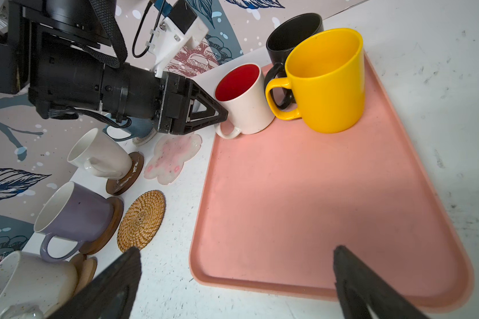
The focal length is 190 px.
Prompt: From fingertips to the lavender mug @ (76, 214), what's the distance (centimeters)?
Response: 37.3

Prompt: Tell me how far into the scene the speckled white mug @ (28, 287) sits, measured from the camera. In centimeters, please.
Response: 27.8

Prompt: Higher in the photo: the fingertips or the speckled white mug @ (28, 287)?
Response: the fingertips

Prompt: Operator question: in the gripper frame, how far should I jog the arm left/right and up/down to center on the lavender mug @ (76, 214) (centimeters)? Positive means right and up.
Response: -27.6, -16.4

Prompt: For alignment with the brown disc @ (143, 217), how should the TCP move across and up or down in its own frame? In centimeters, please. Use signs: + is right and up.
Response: -16.8, -18.3

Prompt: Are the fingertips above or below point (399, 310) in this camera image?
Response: above

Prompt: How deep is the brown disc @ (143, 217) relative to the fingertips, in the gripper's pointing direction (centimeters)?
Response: 19.9

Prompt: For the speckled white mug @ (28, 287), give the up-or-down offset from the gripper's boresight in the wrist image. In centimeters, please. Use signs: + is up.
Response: -20.9

